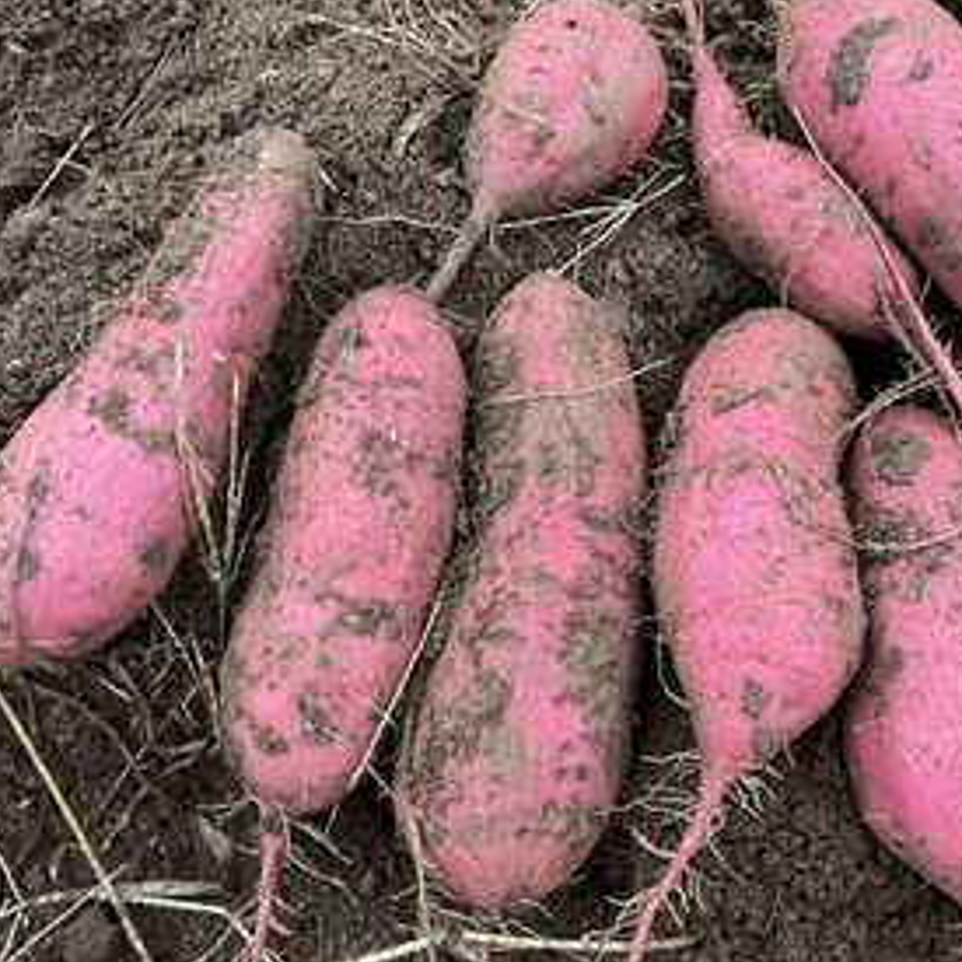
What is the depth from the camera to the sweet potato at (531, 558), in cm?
38.1
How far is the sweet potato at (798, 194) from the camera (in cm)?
43.4
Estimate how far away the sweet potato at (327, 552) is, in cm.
38.2
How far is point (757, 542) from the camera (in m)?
0.38
